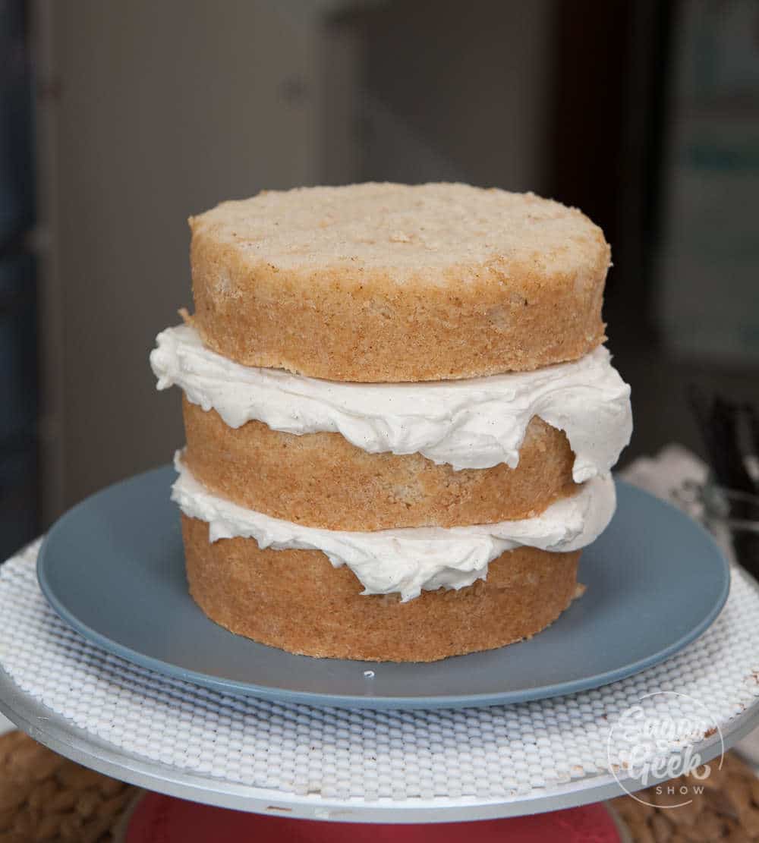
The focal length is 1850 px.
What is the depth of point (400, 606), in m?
0.690
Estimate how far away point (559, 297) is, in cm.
67.6
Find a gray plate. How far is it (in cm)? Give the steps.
Position in the image: (574, 654)
Edges: (47, 599), (710, 619)
Span in pixels = √((710 - 47)² + (619 - 599)²) = 663 px
Actual span ≈ 25.6 cm
Depth = focal length × actual span / span in pixels = 1850 × 25.6 / 663 = 71.4 cm
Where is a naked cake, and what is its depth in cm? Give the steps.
Position in the image: (394, 416)
Edges: (354, 655), (438, 184)
Span in pixels = √((438 - 354)² + (655 - 184)²) = 478 px
Actual span ≈ 17.7 cm
Depth = focal length × actual span / span in pixels = 1850 × 17.7 / 478 = 68.5 cm
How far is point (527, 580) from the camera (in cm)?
70.7
